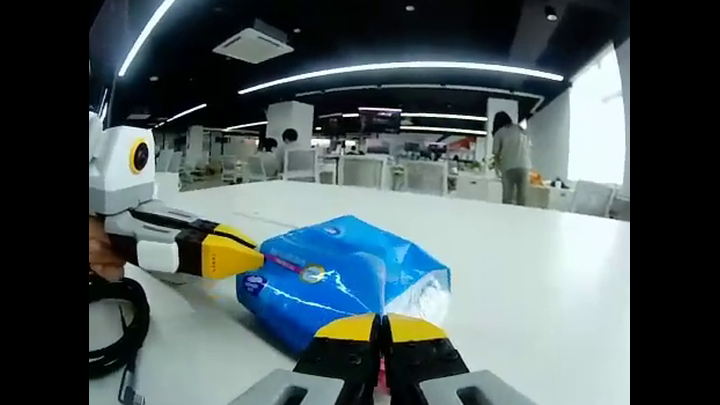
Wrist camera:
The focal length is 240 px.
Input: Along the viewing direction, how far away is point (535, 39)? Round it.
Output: Approximately 2.3 meters.
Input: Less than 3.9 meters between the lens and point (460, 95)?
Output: No.
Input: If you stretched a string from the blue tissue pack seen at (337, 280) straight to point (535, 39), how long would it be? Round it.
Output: Approximately 4.1 meters.
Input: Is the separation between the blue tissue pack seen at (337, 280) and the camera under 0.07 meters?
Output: No.
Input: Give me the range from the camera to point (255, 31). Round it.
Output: Approximately 2.5 meters.
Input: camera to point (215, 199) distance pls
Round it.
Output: Approximately 0.6 meters.
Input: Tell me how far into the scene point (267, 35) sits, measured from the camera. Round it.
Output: Approximately 2.7 meters.
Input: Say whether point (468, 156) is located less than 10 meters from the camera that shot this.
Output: Yes.
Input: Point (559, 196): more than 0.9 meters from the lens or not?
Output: Yes.
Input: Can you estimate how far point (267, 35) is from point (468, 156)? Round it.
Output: Approximately 4.7 meters.
